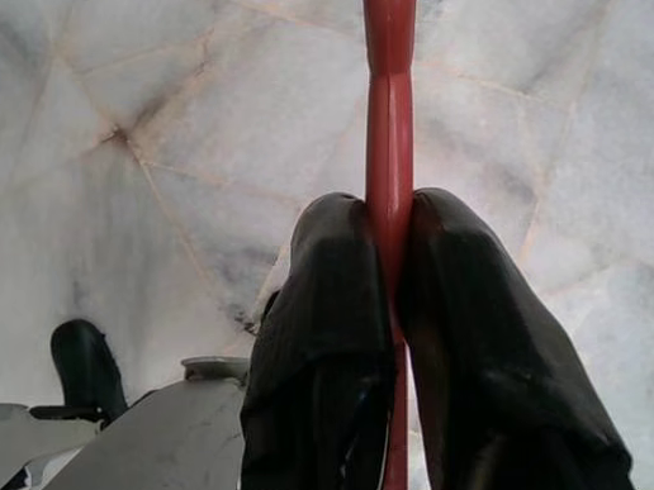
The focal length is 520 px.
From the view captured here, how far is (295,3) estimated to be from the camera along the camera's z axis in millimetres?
653

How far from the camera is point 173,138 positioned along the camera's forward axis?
2.158 ft

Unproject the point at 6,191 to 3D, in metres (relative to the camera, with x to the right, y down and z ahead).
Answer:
(-0.424, -0.071, 0.666)

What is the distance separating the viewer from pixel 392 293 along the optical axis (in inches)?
3.38

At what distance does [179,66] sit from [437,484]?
2.227ft

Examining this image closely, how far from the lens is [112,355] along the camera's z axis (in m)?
0.65

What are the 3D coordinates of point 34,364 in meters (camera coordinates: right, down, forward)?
(-0.377, 0.154, 0.661)

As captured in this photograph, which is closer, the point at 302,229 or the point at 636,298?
the point at 302,229

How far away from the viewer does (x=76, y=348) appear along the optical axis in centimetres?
61.6

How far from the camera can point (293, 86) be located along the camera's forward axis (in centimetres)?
65.4

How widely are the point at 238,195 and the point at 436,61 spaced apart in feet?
1.01

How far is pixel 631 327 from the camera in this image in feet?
2.15

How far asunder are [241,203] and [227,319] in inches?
5.81

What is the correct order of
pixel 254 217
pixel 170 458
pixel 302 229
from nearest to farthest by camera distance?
pixel 302 229
pixel 170 458
pixel 254 217

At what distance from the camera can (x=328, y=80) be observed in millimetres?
653

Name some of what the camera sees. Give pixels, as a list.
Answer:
- red hanger (392, 75)

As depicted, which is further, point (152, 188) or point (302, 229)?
point (152, 188)

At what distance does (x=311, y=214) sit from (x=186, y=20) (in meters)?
0.66
